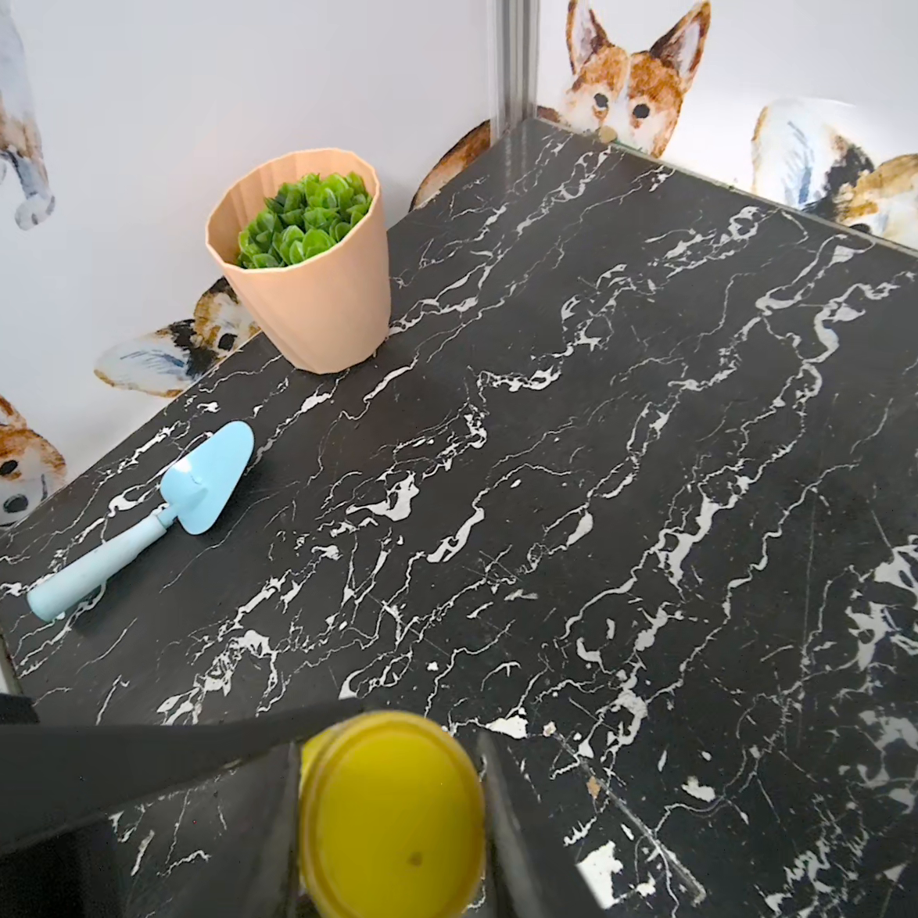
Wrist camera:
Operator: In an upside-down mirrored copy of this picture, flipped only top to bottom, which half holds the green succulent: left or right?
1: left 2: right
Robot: 1
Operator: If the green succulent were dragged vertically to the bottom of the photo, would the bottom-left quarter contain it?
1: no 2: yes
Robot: 2
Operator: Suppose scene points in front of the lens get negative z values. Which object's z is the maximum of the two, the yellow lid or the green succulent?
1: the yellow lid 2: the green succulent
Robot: 1
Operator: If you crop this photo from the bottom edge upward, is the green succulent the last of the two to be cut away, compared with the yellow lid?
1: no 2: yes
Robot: 2
